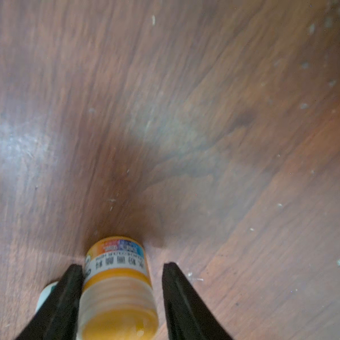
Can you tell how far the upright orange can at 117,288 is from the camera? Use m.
About 0.075 metres
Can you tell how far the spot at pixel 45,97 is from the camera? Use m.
About 0.063 metres
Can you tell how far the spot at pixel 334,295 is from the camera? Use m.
About 0.182 metres
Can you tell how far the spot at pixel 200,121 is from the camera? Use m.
About 0.087 metres
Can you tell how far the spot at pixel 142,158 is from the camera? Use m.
About 0.085 metres
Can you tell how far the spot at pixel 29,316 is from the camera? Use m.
About 0.107 metres
